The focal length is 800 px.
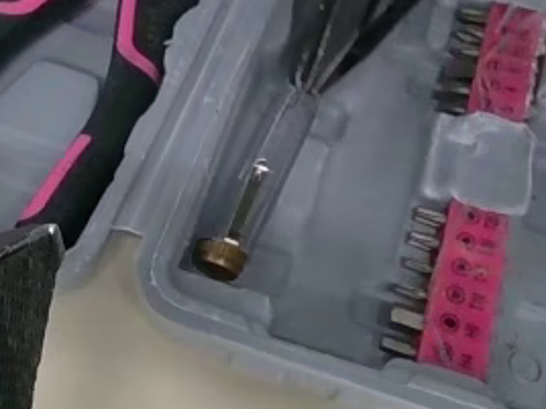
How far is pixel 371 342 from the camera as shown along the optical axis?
19.4 centimetres

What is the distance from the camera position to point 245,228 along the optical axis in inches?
7.79

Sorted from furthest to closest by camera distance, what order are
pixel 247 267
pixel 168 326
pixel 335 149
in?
1. pixel 335 149
2. pixel 247 267
3. pixel 168 326

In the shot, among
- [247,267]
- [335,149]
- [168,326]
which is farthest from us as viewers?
[335,149]

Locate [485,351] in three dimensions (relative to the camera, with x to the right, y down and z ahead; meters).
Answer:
(0.048, 0.033, 0.184)

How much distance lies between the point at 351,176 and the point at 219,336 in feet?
0.21

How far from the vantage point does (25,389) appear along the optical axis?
90mm

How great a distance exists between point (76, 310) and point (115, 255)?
0.02 meters

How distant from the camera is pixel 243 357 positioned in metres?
0.17

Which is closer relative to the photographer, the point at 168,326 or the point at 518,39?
the point at 168,326

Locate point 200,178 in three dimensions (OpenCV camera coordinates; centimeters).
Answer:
(-1.8, -0.7, 19.6)

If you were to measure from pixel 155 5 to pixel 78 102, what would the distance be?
0.04 m

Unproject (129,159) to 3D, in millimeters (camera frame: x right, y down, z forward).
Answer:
(-36, -11, 199)

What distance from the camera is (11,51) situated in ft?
0.71

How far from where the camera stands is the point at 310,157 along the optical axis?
0.706ft

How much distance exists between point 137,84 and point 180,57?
0.01 m

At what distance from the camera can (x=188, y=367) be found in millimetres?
186

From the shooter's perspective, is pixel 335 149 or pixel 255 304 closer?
pixel 255 304

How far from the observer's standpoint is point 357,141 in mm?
222

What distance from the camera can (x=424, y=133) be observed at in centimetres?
22.6

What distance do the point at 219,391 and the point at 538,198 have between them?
0.10 meters

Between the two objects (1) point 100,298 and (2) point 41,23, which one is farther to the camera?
(2) point 41,23

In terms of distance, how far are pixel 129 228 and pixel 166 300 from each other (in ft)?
0.07
